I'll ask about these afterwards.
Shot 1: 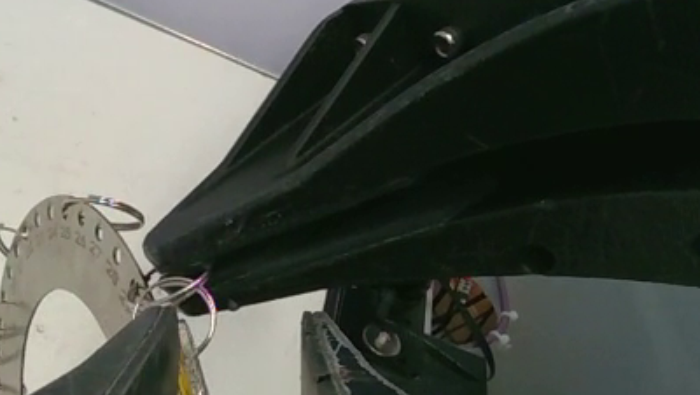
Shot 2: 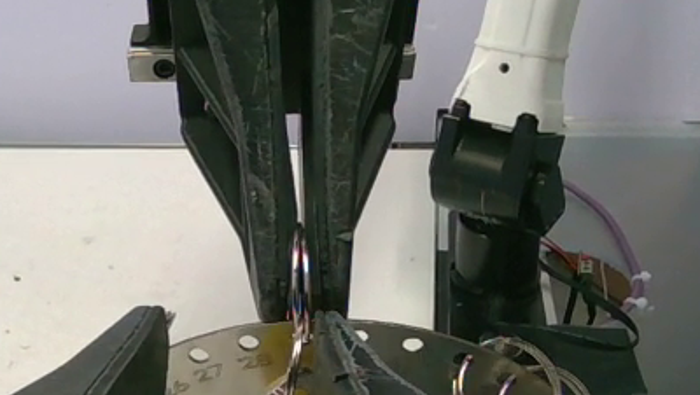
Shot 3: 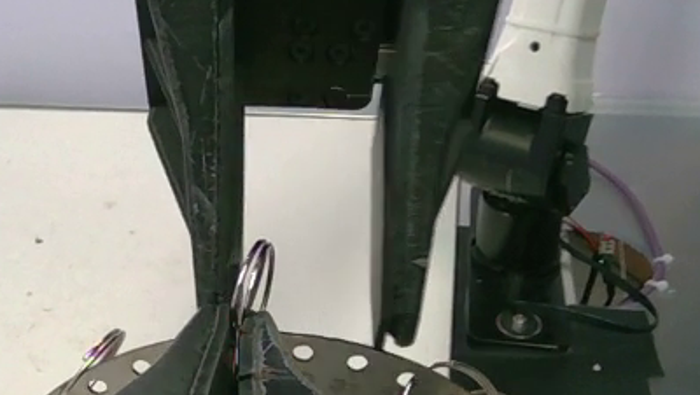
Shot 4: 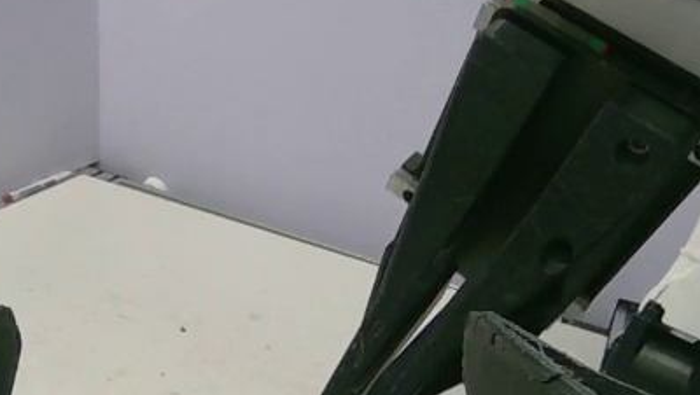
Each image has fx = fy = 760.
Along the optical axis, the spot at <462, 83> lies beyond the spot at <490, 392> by 2.9 inches.
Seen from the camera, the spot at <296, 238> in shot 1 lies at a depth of 6.5 inches.
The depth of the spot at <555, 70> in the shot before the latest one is 19.8 inches.
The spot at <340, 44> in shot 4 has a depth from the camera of 36.0 inches.
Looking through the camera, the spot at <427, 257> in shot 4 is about 8.5 inches away.
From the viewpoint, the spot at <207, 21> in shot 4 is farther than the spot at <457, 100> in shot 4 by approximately 30.3 inches.
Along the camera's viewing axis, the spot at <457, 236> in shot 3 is 25.3 inches out.
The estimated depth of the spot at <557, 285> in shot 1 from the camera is 28.9 inches.
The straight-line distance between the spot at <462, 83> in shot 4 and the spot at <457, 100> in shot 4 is 0.2 inches.
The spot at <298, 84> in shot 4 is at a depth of 37.5 inches.
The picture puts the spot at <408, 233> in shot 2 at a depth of 27.3 inches.
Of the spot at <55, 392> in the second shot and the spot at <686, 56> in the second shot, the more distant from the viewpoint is the spot at <686, 56> in the second shot.
